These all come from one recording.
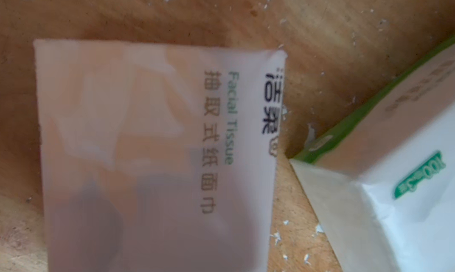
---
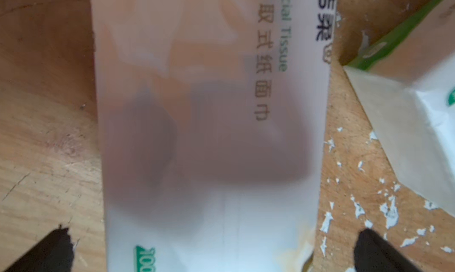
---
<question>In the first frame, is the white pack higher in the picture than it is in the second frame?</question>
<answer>No.</answer>
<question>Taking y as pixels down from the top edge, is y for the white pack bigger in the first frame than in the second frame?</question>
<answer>Yes.</answer>
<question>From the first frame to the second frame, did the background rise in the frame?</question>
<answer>Yes.</answer>
